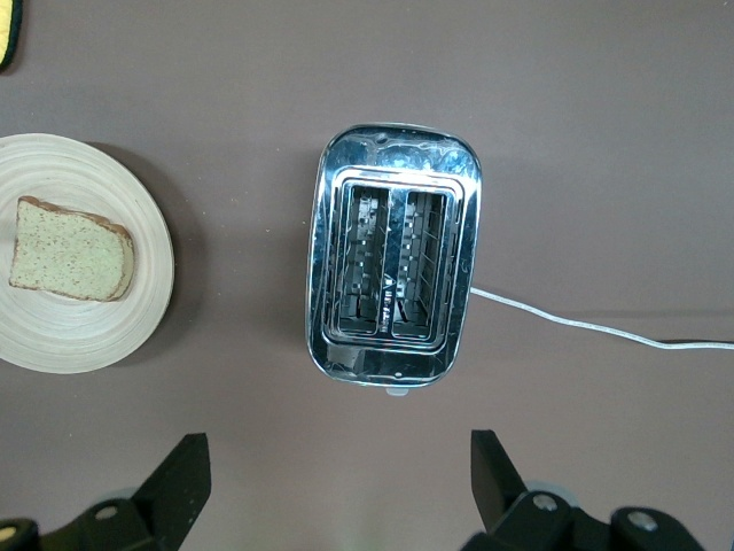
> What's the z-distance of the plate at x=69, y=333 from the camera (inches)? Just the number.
23.4
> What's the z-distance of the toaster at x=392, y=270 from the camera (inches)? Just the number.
16.4
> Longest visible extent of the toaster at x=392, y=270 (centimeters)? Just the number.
24.7
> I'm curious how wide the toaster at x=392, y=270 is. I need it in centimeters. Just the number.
15.3
